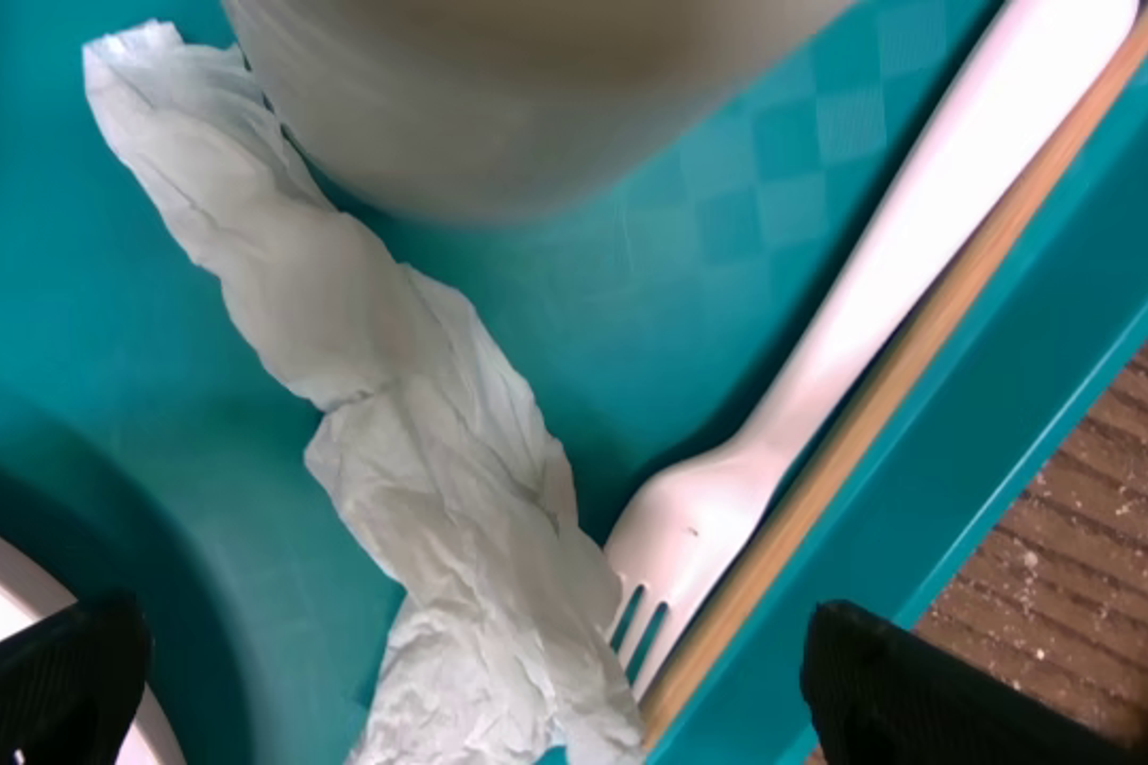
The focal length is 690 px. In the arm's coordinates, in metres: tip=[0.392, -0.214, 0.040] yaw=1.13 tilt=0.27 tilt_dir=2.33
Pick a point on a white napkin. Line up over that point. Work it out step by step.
White napkin: pixel (436, 460)
Where the gripper would land: (463, 580)
Gap right in the picture ~ -0.004 m
Gap up in the picture ~ 0.017 m
Picture right, in the arm's axes = (cos(yaw), sin(yaw)) = (cos(1.13), sin(1.13)) = (0.427, 0.904)
Picture up, in the arm's axes = (-sin(yaw), cos(yaw)) = (-0.904, 0.427)
Move = gap right * picture right + gap up * picture up = -0.004 * (0.427, 0.904) + 0.017 * (-0.904, 0.427) = (-0.017, 0.004) m
Goal = tip + move = (0.392, -0.214) + (-0.017, 0.004) = (0.375, -0.210) m
Length of the move = sqrt((-0.017)**2 + 0.004**2) = 0.017 m
Lined up before moving (within 0.02 m)? 0.017 < 0.02, so yes
